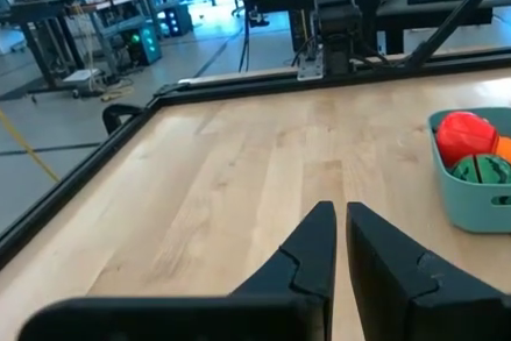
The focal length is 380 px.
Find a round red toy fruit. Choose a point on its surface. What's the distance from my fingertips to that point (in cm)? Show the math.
Where the fingertips would meet: at (342, 222), depth ≈ 11.0 cm
Round red toy fruit: at (466, 133), depth ≈ 35.4 cm
Forward = object depth - fingertip depth = 35.4 - 11.0 = 24.4 cm
Right of the fingertips ≈ 13.9 cm
Down from the fingertips ≈ -4.1 cm
Straight-line distance = √(forward² + right² + down²) = √(24.4² + 13.9² + (-4.1)²) = 28.4 cm
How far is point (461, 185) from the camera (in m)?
0.30
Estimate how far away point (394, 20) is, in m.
1.02
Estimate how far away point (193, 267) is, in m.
0.35
